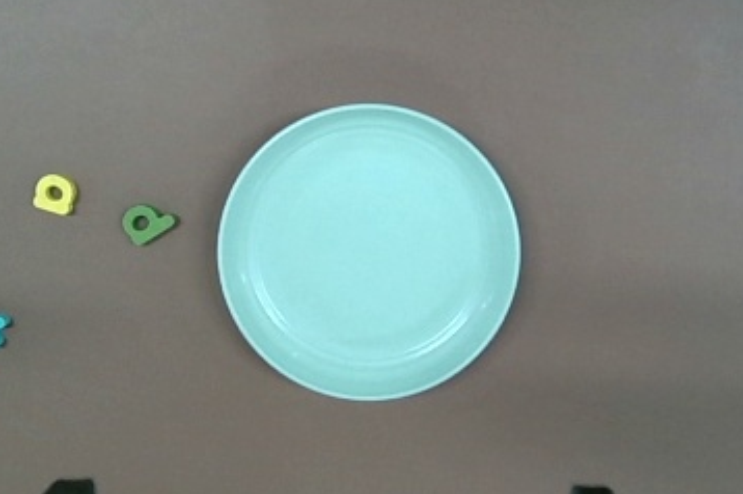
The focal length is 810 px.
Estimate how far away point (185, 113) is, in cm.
53.9
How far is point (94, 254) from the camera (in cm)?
55.2
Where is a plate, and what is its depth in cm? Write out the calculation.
Location: (368, 237)
Edge pixels: (218, 252), (519, 252)
Span in the image = 519 - 218 = 301 px
True span ≈ 20.0 cm
Depth = focal length · true span / span in the image = 810 · 20.0 / 301 = 53.8 cm
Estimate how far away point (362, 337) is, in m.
0.561
